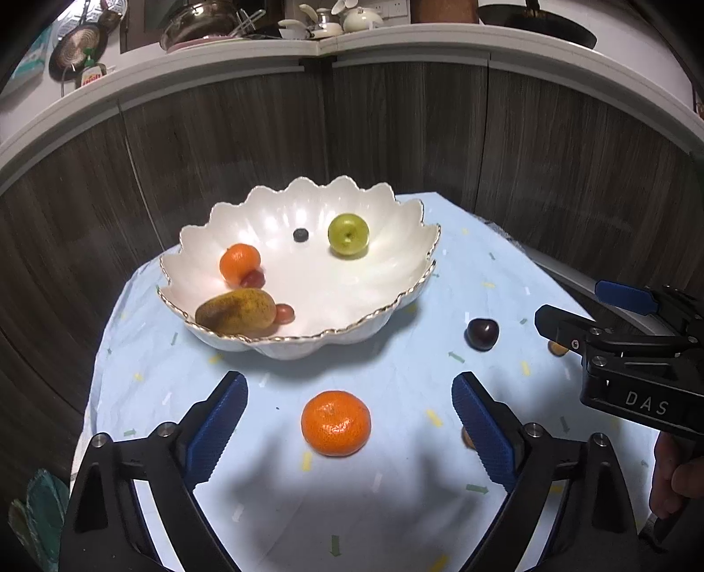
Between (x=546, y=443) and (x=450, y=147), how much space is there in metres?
0.49

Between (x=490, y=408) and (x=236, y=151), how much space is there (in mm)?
554

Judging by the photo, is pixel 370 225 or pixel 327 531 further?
pixel 370 225

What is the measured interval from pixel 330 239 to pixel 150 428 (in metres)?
0.27

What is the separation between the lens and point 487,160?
378 millimetres

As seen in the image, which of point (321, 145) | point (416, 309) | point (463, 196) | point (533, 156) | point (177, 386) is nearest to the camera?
point (177, 386)

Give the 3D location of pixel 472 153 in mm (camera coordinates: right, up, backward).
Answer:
(218, 256, -389)

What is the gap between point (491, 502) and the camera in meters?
0.12

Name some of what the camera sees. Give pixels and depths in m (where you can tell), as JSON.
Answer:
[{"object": "white scalloped bowl", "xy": [396, 304], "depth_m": 0.181}, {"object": "green apple", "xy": [349, 233], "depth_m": 0.291}, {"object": "white counter", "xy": [396, 49]}, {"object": "brownish mango", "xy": [236, 310], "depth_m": 0.183}, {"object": "dark cherry", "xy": [482, 333], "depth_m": 0.207}, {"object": "loose orange", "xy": [335, 423], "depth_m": 0.151}]

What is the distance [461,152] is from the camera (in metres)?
0.40

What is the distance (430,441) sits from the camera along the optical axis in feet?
0.54

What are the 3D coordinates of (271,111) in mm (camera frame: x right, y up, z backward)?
(-158, 387, -446)

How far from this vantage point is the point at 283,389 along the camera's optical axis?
0.20 metres

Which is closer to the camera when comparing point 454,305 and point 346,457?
point 346,457

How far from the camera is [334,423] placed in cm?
15.1

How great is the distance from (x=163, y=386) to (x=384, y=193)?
328 mm

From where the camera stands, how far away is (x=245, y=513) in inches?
4.99

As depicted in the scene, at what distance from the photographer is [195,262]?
0.892 feet
